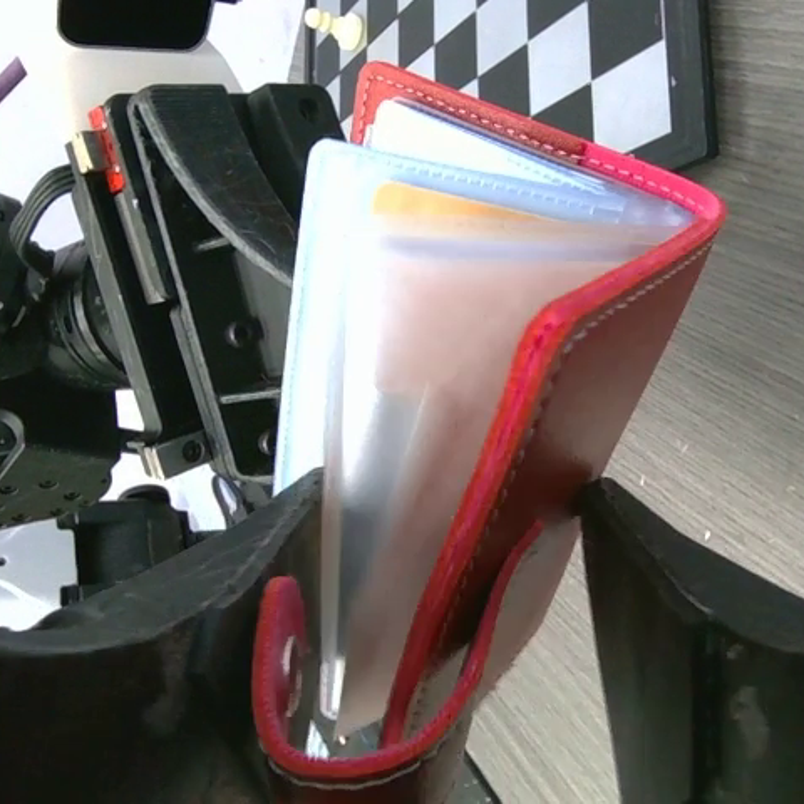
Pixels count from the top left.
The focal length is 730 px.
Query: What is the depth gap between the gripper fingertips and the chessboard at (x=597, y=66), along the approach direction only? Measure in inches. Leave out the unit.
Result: 8.1
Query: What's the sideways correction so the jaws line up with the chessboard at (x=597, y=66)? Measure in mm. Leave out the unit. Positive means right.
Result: 51
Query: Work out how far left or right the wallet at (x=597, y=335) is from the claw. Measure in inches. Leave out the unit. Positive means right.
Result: 0.8
